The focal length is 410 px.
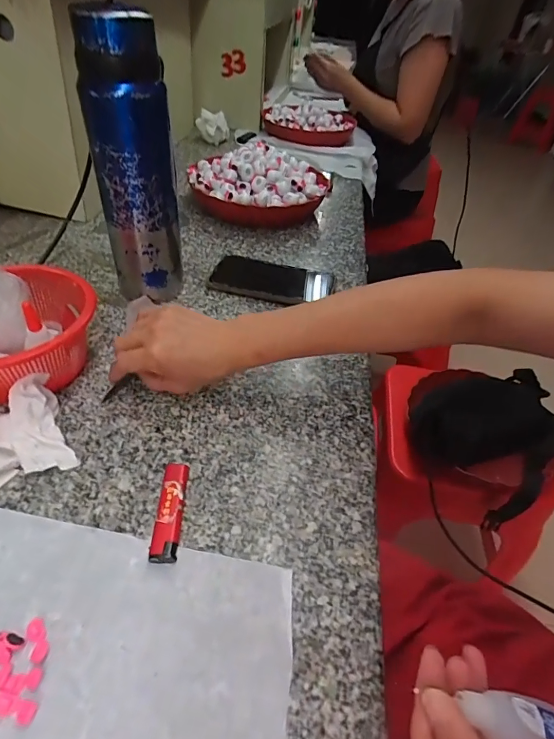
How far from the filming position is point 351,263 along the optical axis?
619 millimetres

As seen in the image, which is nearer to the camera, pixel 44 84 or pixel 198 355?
pixel 198 355

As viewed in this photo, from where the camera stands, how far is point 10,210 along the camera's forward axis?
65.1 centimetres

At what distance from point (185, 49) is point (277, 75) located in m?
0.583

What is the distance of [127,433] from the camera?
1.188ft

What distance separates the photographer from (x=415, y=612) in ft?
1.211

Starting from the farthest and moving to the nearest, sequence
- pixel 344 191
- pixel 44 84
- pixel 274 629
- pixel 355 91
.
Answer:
pixel 355 91 > pixel 344 191 > pixel 44 84 > pixel 274 629

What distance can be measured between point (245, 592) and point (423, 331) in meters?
0.245

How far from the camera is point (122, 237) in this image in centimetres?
44.6

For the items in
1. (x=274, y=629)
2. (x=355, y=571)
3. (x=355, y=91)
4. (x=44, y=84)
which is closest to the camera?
(x=274, y=629)

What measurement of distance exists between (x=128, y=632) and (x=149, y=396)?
200mm

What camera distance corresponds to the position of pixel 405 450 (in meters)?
0.658

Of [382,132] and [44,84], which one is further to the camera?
[382,132]

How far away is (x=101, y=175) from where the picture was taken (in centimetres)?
40.5

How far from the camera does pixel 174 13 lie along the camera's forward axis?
83.3 centimetres

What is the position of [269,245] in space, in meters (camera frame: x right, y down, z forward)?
(-0.013, -0.196, 0.643)

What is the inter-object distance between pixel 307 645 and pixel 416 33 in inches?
47.89

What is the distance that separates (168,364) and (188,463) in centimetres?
8.6

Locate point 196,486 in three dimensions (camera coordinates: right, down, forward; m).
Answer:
(-0.066, 0.096, 0.331)

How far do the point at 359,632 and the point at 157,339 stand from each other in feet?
0.861

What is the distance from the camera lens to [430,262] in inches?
44.09

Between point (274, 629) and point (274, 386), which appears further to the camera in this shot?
point (274, 386)

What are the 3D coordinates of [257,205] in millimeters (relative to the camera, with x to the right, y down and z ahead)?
(-30, -259, 640)
